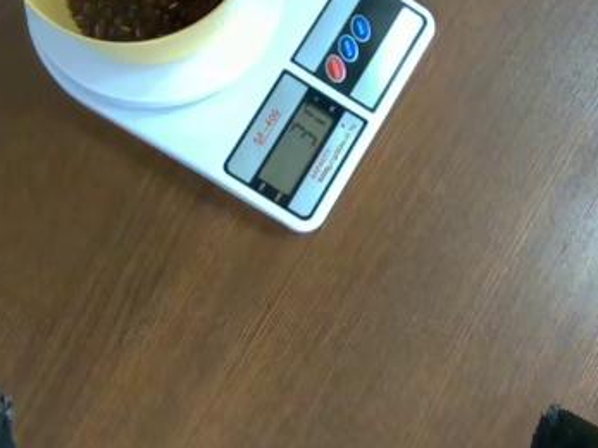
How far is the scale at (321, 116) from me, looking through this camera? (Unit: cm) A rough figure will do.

Approximately 32 cm.

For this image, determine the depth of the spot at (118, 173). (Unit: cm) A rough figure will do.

Close to 33 cm.

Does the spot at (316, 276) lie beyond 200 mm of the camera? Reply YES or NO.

YES

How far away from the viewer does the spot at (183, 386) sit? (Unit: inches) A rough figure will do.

The depth is 12 in.

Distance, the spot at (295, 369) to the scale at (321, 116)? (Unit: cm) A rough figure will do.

About 14 cm, straight-line.

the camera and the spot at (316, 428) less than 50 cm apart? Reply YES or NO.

YES

